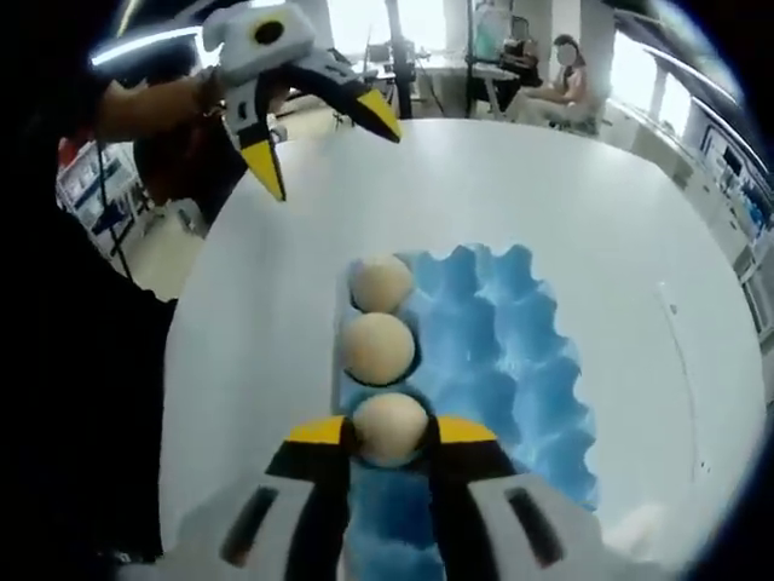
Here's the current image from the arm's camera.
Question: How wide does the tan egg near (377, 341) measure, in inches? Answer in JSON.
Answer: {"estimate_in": 1.5}

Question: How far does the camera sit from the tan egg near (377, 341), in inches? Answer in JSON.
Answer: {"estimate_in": 5.0}

